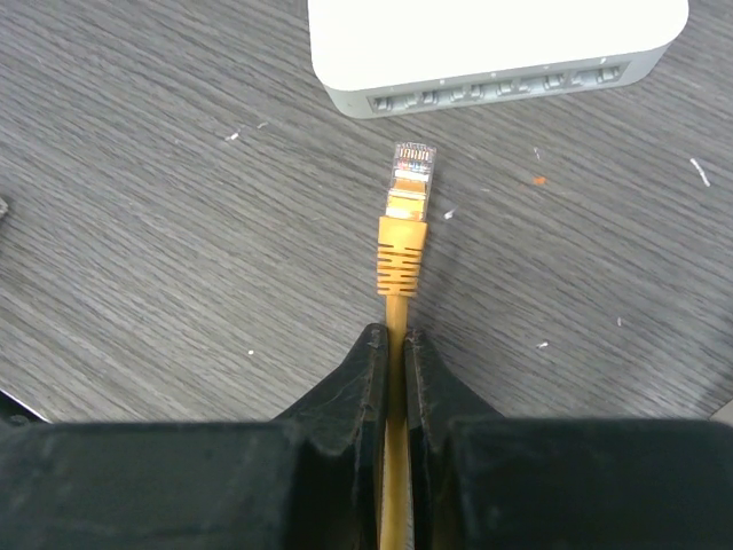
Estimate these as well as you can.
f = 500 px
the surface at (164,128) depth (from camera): 0.18 meters
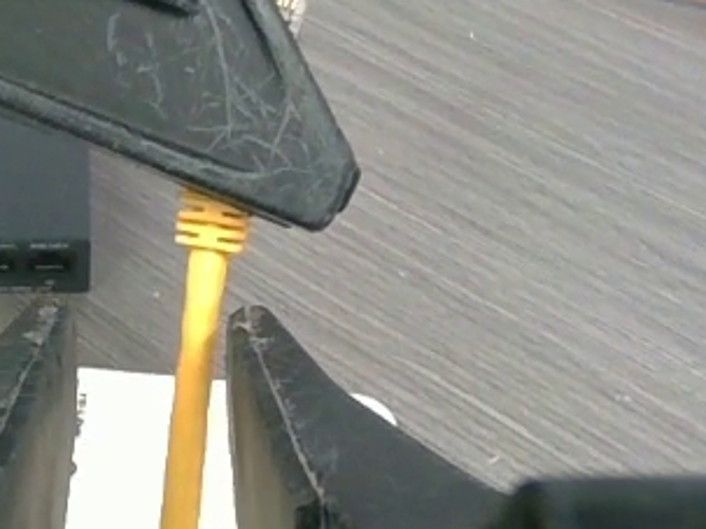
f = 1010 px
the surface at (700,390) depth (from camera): 0.32 meters
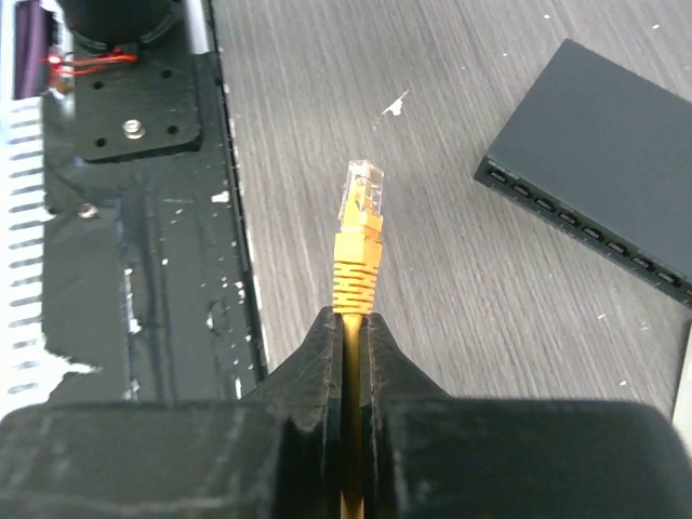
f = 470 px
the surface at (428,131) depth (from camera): 0.28 meters
